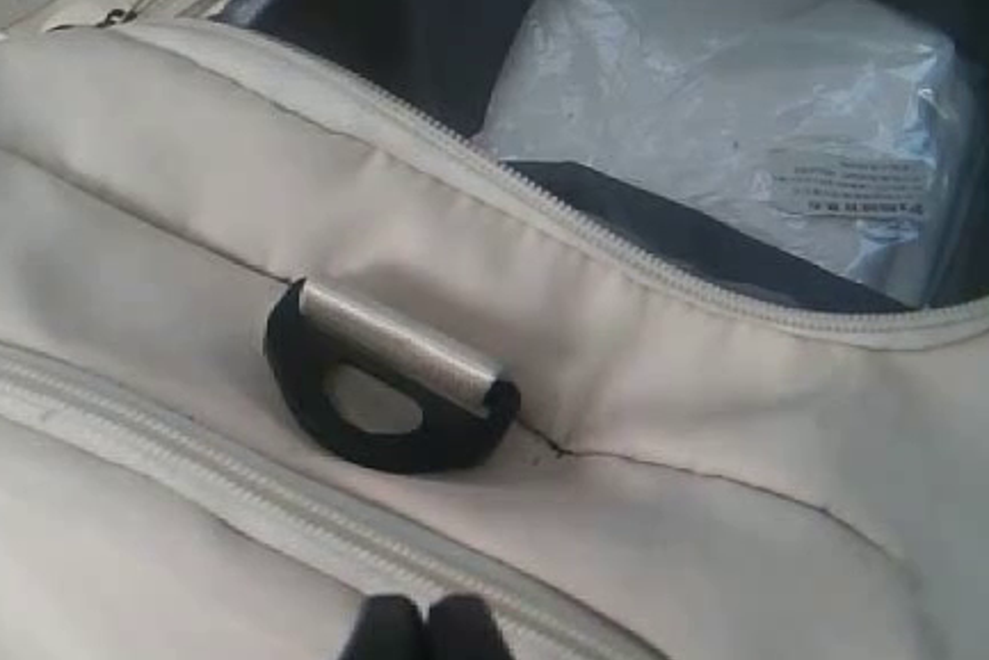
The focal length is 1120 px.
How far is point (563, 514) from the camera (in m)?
0.187
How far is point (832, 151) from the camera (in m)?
0.400
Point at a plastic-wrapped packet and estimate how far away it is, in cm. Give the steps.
Pixel: (743, 87)
Edge pixels: (525, 20), (962, 176)
Size in the image = sqrt((962 - 525)^2 + (176 - 20)^2) = 464 px
True size: about 16.9 cm
Distance from the camera = focal length * true size / size in the image = 1120 * 16.9 / 464 = 40.8 cm
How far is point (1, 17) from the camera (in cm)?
43.3
